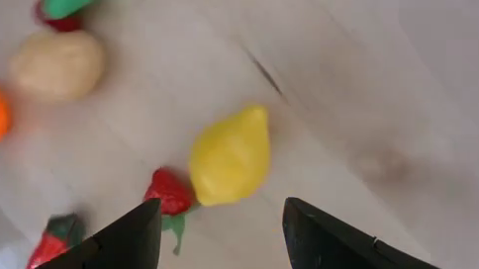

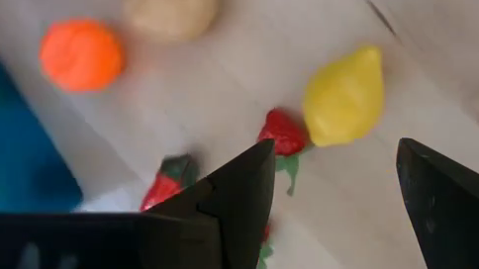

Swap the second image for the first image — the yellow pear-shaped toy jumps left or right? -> left
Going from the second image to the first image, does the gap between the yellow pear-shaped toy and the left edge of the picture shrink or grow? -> shrink
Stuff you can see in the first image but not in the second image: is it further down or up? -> up
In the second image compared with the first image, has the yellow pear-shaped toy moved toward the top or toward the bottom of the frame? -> toward the top
